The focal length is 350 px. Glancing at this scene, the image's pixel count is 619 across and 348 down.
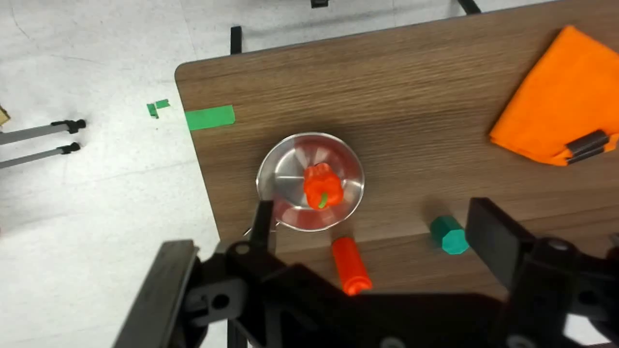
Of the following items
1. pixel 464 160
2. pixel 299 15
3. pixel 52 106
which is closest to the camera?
pixel 464 160

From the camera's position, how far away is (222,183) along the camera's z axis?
1.550 feet

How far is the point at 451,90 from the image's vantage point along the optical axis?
437 mm

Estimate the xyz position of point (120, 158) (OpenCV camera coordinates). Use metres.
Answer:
(-0.623, -0.054, 1.168)

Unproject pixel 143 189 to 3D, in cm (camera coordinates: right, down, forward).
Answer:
(-56.8, 4.8, 121.1)

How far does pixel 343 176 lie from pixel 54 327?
155.7 cm

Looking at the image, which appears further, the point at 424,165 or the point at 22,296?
the point at 22,296

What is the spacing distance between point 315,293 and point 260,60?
1.239ft

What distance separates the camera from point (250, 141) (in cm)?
45.3

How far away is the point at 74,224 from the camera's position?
125.4 centimetres

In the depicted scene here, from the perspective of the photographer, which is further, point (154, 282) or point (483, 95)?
point (483, 95)

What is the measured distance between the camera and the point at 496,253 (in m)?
0.137

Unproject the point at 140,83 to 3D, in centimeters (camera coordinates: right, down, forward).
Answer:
(-51.6, -27.8, 108.1)

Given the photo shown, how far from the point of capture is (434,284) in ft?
1.766

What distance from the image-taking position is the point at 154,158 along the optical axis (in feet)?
3.843

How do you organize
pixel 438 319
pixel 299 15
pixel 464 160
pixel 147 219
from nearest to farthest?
1. pixel 438 319
2. pixel 464 160
3. pixel 299 15
4. pixel 147 219

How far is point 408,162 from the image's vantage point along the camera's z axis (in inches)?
18.48

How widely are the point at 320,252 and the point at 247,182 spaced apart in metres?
0.149

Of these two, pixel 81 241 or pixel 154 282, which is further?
pixel 81 241

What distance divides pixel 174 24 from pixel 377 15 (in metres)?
0.588

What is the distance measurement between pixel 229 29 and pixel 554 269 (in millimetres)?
1080

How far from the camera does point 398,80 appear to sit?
1.418ft

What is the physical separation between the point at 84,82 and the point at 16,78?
19.9 cm
